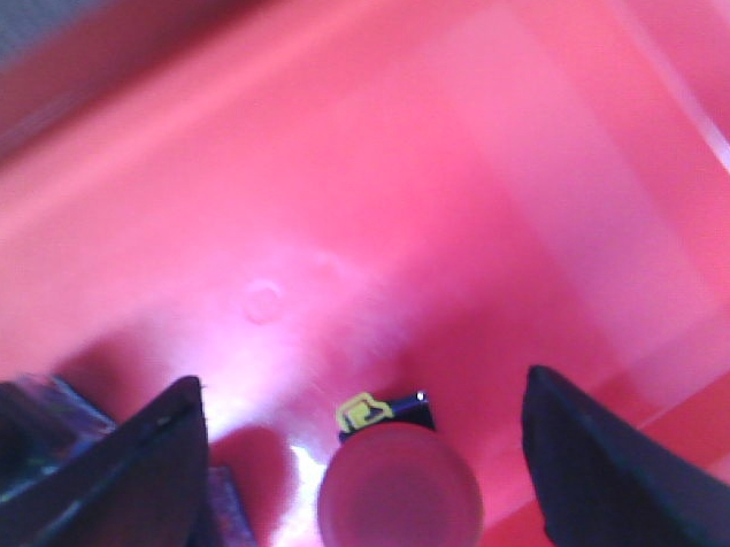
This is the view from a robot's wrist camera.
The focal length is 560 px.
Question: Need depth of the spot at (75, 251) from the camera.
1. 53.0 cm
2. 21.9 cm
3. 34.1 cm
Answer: 2

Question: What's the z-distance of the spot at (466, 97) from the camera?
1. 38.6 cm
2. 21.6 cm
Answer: 2

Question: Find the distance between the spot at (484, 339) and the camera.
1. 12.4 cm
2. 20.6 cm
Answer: 2

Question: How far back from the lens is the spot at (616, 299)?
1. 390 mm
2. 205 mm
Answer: 2

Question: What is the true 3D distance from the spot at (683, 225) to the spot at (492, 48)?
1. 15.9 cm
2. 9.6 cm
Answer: 2

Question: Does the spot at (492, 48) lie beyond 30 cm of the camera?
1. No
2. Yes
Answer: 1

